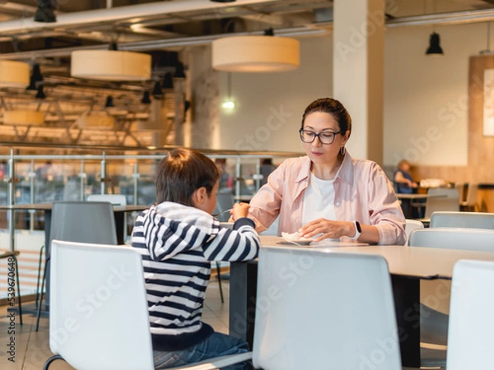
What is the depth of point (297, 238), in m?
2.29
